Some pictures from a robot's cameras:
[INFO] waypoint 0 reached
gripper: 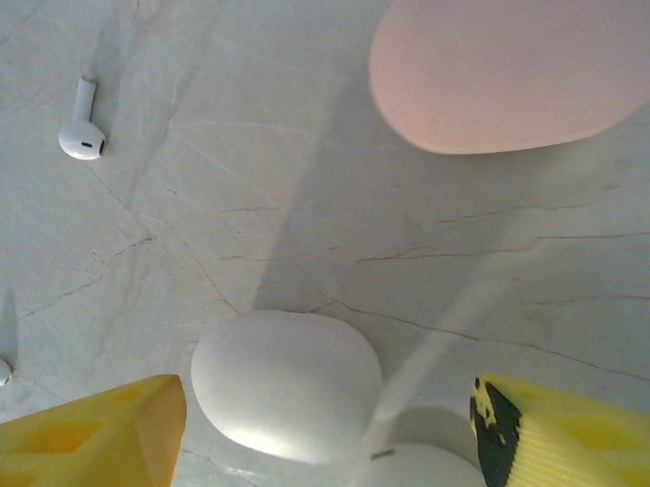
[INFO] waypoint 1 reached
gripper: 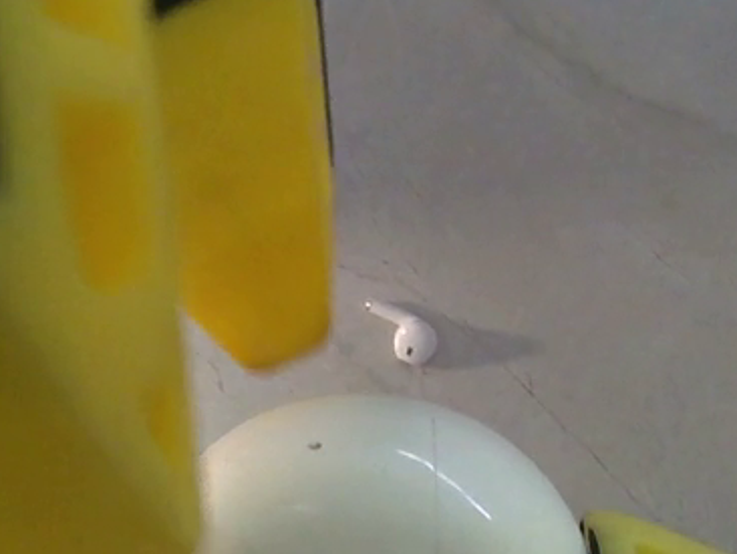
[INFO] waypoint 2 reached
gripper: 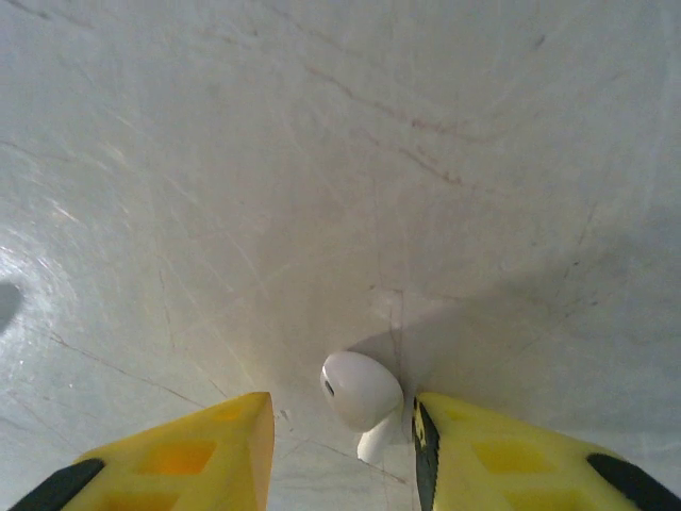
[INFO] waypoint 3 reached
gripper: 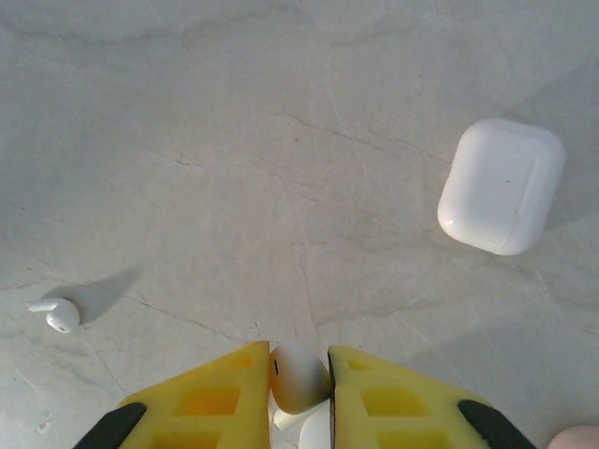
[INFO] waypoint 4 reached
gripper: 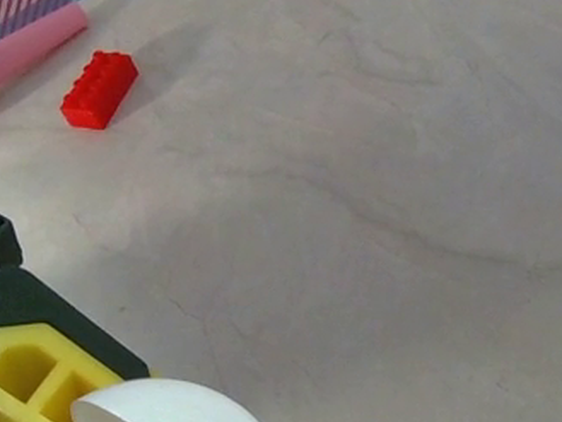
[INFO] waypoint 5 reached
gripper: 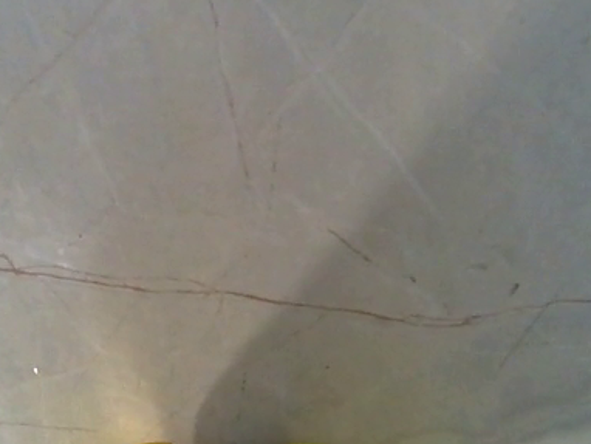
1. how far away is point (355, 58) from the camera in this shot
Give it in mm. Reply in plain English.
The depth is 68 mm.
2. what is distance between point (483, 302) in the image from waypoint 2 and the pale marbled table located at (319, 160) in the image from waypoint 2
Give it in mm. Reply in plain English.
~39 mm
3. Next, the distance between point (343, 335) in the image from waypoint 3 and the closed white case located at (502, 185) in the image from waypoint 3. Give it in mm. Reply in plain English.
approx 101 mm
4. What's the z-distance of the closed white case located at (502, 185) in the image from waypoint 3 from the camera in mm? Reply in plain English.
Around 158 mm.
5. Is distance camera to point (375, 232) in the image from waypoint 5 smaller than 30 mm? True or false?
False.
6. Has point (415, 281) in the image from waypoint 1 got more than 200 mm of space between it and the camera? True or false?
True.
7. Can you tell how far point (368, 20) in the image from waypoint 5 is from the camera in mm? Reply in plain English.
66 mm from the camera.
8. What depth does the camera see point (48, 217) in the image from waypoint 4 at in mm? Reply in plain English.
475 mm, roughly.
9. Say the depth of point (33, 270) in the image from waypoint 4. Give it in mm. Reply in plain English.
Around 449 mm.
